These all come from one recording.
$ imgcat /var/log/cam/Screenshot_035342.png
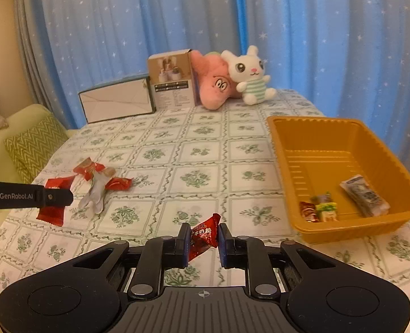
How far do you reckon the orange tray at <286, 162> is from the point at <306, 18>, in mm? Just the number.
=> 732
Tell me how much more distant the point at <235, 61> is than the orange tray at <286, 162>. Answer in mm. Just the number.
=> 306
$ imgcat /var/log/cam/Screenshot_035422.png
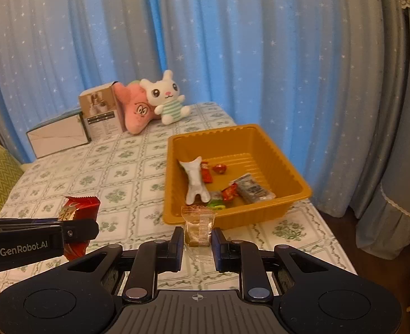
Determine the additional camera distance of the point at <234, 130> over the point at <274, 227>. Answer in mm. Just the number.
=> 173
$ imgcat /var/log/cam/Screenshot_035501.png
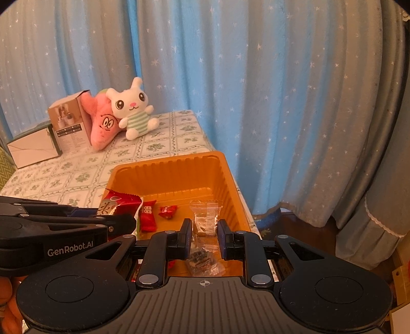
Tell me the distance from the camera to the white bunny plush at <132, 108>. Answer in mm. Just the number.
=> 520
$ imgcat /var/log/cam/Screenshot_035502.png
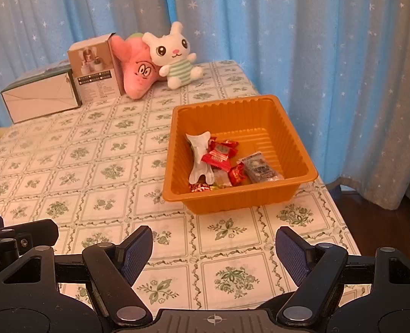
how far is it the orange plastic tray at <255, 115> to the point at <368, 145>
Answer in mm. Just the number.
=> 868
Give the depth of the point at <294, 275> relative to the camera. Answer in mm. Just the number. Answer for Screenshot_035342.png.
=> 65
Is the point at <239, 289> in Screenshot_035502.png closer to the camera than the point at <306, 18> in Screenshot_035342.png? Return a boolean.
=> True
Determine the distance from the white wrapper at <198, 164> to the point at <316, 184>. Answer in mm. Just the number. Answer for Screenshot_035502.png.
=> 199
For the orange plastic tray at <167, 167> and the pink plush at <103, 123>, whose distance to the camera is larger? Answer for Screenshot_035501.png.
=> pink plush
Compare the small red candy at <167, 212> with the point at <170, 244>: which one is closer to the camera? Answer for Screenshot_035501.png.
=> point at <170, 244>
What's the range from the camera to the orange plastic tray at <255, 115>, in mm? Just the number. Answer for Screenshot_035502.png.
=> 575
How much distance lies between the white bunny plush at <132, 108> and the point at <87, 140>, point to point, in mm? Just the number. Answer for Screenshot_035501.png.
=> 209
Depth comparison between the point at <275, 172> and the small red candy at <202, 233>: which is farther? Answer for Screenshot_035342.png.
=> point at <275, 172>
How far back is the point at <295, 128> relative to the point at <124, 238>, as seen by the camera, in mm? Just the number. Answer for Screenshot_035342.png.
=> 109
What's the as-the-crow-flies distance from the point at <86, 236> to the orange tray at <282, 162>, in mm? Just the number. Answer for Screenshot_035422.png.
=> 315
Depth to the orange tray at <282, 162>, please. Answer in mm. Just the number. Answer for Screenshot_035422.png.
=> 348
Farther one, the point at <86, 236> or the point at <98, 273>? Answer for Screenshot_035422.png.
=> point at <86, 236>
